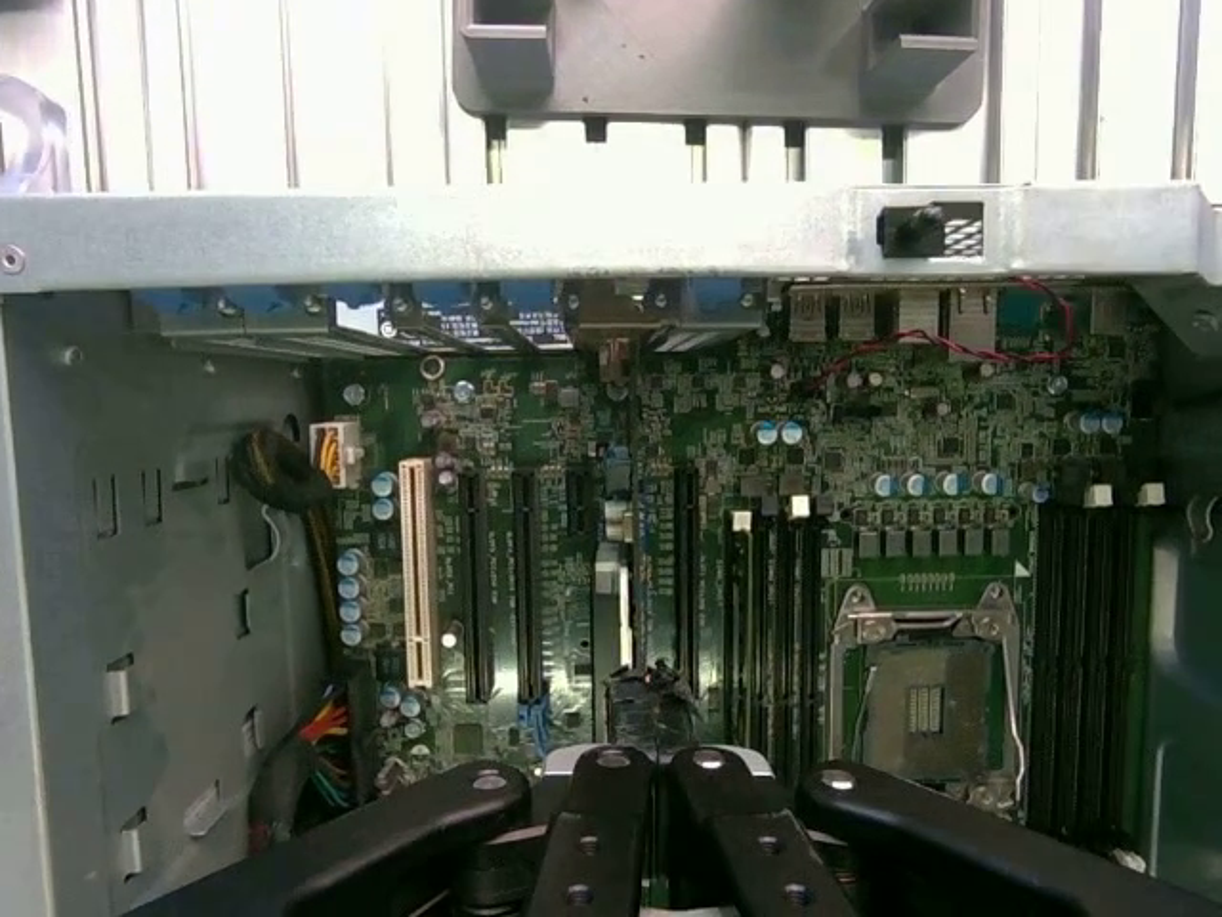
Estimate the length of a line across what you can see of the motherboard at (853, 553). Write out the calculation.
Real size ≈ 31.0 cm
Edges: (338, 541), (1132, 561)
Size in the image = √((1132 − 338)² + (561 − 541)²) = 794 px
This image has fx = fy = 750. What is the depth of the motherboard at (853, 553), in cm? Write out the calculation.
Distance from the camera = focal length × real size / size in the image = 750 × 31.0 / 794 = 29.3 cm
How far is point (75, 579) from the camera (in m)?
0.158
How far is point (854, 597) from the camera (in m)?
0.294
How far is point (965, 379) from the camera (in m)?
0.288
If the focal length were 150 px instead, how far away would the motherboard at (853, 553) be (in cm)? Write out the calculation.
Distance from the camera = focal length × real size / size in the image = 150 × 31.0 / 794 = 5.9 cm
